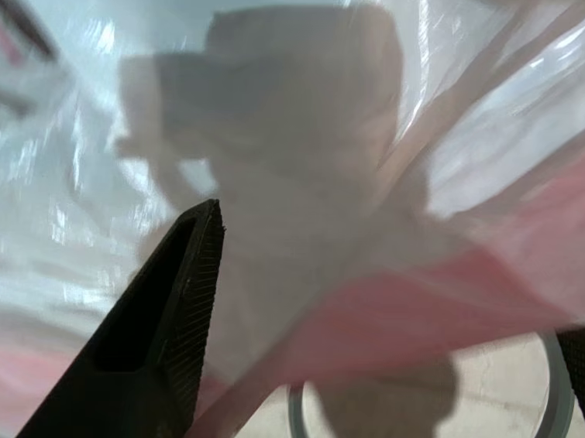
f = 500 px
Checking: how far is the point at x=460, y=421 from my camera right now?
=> Depth: 44cm.
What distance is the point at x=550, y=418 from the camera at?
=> Looks like 44cm.
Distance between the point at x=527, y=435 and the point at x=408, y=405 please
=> Roughly 12cm.
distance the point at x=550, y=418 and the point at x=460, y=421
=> Roughly 9cm in a straight line.
